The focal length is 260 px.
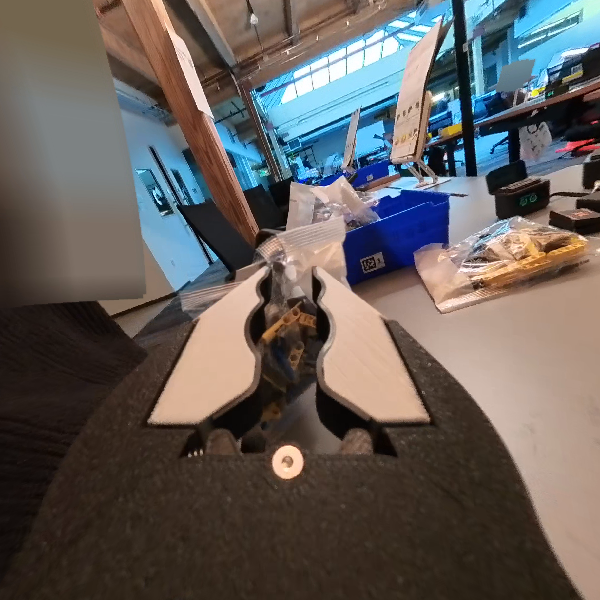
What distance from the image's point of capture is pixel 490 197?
71.8 cm

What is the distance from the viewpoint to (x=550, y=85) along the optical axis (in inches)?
71.75

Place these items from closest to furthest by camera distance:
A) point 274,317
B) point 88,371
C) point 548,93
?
point 274,317
point 88,371
point 548,93

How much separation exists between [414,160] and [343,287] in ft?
4.063

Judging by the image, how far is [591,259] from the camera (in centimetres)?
32.8

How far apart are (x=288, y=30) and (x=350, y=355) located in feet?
22.685

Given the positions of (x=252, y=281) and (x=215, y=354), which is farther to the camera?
(x=252, y=281)

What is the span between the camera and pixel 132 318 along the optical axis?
3858 mm

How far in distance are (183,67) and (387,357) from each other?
6.918 ft

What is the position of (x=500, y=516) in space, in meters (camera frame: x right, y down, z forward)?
(0.037, 0.040, 0.049)

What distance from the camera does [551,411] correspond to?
19.8 centimetres

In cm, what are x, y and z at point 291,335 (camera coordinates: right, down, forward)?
(-0.5, 2.1, 15.8)

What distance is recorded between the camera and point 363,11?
4828 mm

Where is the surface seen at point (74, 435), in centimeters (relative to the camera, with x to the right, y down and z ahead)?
(-13.6, 8.2, 15.8)

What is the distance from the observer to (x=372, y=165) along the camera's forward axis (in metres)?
1.897

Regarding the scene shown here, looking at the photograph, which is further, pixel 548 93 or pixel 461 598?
pixel 548 93

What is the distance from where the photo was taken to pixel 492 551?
0.042 metres

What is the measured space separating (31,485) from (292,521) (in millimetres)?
167

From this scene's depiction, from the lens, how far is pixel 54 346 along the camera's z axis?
199 mm

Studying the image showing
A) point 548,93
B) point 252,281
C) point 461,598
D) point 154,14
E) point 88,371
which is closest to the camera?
point 461,598

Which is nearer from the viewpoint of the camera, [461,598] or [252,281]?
[461,598]

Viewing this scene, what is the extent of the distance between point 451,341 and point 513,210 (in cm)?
38.4

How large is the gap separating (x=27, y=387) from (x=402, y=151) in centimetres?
143.5
